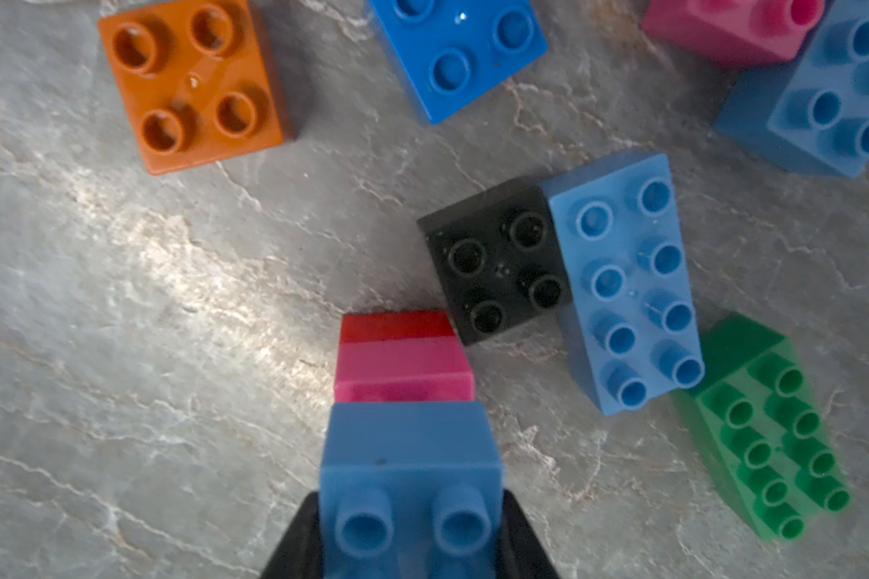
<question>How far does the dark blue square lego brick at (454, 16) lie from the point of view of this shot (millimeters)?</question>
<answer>100mm.</answer>
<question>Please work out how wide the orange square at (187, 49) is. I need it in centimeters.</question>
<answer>3.2cm.</answer>
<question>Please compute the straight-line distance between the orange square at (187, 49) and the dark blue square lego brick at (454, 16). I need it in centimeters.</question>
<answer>5.8cm.</answer>
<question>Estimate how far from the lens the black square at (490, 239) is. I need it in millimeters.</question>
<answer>114mm.</answer>
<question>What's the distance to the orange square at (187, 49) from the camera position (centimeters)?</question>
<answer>9.6cm.</answer>
